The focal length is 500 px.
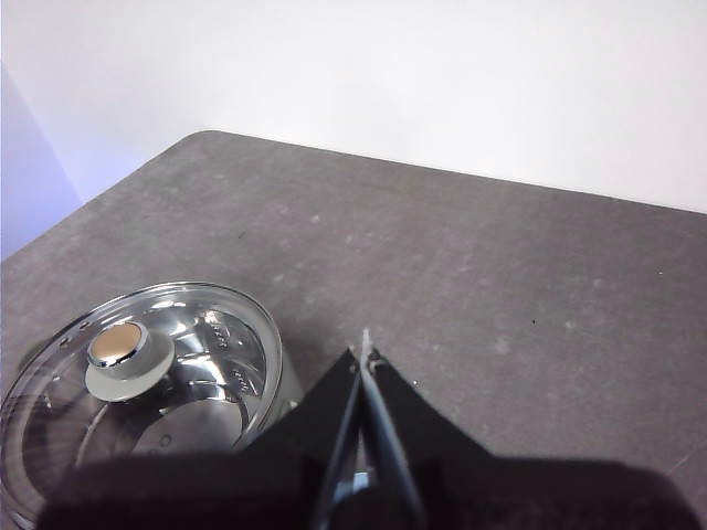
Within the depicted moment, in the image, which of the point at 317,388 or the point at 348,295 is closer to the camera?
the point at 317,388

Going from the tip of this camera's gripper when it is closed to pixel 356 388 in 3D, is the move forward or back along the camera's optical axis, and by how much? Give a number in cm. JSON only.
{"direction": "back", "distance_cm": 2.6}

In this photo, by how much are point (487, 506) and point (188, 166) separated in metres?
1.01

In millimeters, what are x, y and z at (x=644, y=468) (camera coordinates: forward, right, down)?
(457, 258, 188)

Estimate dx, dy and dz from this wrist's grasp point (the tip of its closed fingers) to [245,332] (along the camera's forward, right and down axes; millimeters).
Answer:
(342, -111, 40)

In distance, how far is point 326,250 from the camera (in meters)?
0.74

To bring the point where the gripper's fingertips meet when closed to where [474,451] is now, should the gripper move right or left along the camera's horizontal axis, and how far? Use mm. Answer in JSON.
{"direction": "right", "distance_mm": 18}

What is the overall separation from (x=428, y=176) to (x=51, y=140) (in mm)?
1161

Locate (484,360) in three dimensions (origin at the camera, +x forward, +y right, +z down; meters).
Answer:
(0.563, 0.138, 0.110)

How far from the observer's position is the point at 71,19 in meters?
1.08

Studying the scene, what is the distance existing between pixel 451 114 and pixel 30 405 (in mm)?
680

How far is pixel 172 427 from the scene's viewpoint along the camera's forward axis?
1.709 ft

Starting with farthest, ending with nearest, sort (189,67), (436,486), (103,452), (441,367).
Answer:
(189,67) → (441,367) → (103,452) → (436,486)

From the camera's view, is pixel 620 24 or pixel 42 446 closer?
pixel 42 446

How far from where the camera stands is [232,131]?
3.497 feet

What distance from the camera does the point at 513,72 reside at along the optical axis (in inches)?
28.45

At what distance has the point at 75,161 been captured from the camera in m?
1.44

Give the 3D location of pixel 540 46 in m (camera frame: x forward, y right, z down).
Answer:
(0.685, 0.244, -0.297)

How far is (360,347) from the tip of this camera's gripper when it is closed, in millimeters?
465

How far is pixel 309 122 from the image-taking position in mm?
952

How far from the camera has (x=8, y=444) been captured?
0.40m

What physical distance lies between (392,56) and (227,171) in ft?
1.22

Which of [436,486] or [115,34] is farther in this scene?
[115,34]

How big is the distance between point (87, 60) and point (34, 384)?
96.4 centimetres

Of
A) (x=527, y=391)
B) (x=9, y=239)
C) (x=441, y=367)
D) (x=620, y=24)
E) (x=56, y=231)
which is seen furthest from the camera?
(x=9, y=239)

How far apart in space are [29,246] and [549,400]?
82.3 cm

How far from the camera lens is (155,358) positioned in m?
0.38
